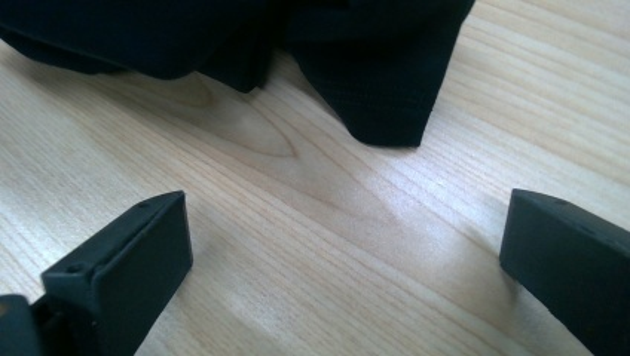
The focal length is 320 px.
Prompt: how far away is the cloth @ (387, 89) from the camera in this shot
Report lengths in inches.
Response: Estimated at 3.9 in.

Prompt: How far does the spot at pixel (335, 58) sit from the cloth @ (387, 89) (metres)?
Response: Somewhere around 0.018 m.

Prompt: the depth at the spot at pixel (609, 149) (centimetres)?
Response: Estimated at 11.4 cm.

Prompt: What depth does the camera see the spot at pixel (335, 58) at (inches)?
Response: Roughly 3.8 in from the viewpoint.

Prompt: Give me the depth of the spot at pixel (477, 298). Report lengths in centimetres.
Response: 9.2 cm from the camera.

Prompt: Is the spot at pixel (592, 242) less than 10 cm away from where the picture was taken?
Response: Yes.

